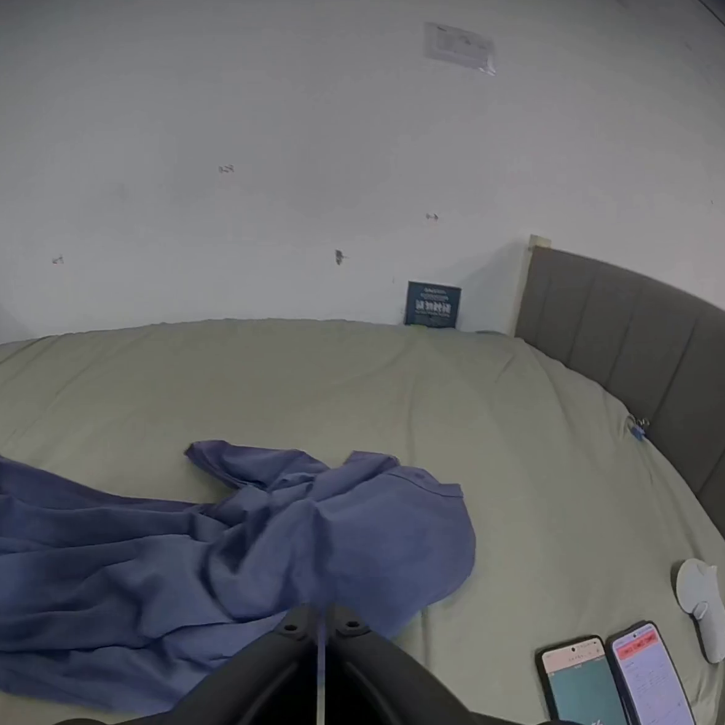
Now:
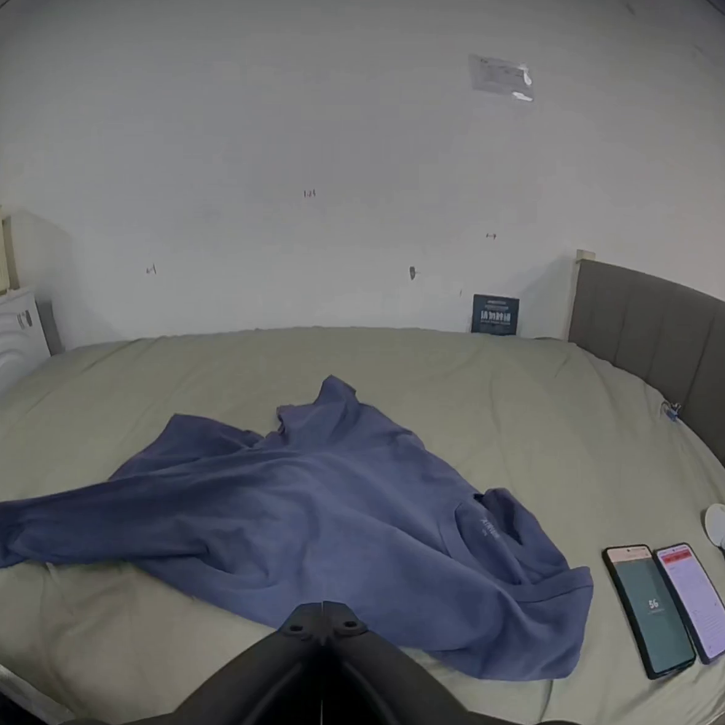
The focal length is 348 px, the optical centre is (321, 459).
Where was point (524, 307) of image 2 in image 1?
[466, 297]
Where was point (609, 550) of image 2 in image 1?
[545, 652]
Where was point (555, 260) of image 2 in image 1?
[505, 246]
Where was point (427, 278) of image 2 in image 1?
[355, 264]
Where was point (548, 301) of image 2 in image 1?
[494, 291]
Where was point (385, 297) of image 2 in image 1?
[307, 285]
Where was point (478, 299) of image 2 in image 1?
[413, 287]
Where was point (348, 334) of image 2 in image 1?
[257, 329]
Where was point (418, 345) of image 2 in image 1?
[335, 342]
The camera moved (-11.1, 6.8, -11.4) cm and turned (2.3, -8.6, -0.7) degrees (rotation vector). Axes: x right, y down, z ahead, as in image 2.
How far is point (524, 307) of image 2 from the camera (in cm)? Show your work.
In image 1: (466, 297)
Lens distortion: too large to triangulate
Estimated depth ≈ 104.7 cm
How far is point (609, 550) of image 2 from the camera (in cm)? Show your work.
In image 1: (545, 652)
Lens distortion: too large to triangulate
Estimated depth ≈ 30.3 cm
